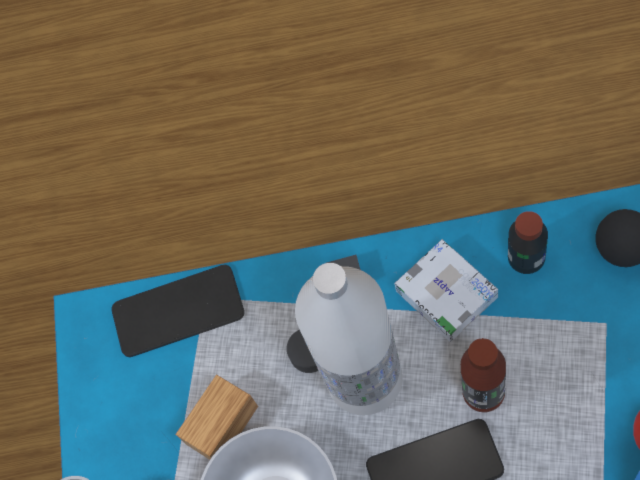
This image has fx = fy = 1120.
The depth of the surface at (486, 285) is 1.29 m.
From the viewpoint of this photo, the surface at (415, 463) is 1.24 m away.
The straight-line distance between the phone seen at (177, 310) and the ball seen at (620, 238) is 0.52 m.
